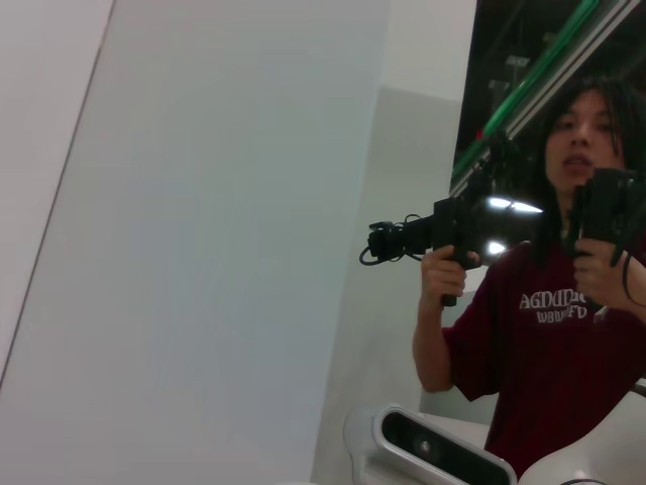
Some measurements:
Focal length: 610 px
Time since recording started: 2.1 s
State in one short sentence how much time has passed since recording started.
2.1 s have passed since recording started.

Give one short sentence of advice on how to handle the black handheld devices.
Hold each one firmly by its handle and keep its cables from snagging.

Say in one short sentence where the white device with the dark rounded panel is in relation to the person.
The white device is in front of the person, near the bottom of the view.

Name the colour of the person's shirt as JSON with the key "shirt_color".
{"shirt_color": "dark red"}

Say the depth of the person located at x=550, y=334. Measure in millimeters. A rough figure will do.
973 mm

